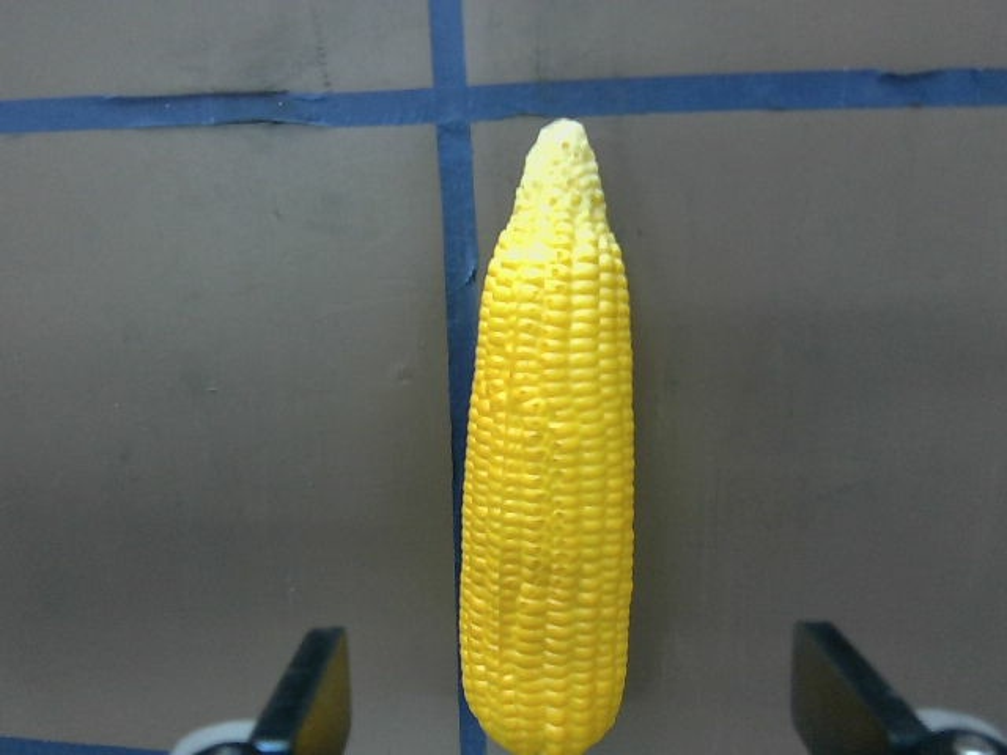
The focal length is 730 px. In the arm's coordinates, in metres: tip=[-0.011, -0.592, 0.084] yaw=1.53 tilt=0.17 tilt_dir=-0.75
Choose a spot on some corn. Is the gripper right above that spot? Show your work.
Corn: at (546, 507)
Where the gripper would land: (568, 561)
Gap right in the picture ~ -0.007 m
Gap up in the picture ~ 0.016 m
Picture right, in the arm's axes = (cos(yaw), sin(yaw)) = (cos(1.53), sin(1.53)) = (0.041, 0.999)
Picture up, in the arm's axes = (-sin(yaw), cos(yaw)) = (-0.999, 0.041)
Move = gap right * picture right + gap up * picture up = -0.007 * (0.041, 0.999) + 0.016 * (-0.999, 0.041) = (-0.016, -0.006) m
Target = tip + move = (-0.011, -0.592) + (-0.016, -0.006) = (-0.027, -0.598) m
Distance to move = sqrt((-0.016)**2 + (-0.006)**2) = 0.017 m
Lined up (within 0.02 m)? 0.017 < 0.02, so yes
